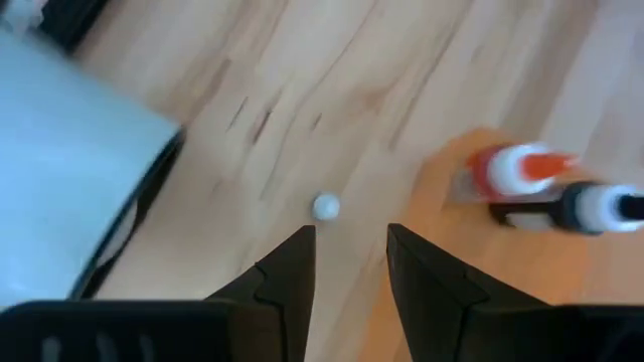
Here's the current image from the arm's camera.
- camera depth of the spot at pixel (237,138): 24.8 cm
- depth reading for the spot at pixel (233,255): 24.2 cm
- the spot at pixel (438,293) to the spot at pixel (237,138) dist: 20.9 cm
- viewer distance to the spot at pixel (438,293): 6.8 cm
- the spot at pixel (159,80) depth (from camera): 24.3 cm
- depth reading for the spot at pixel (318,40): 26.0 cm
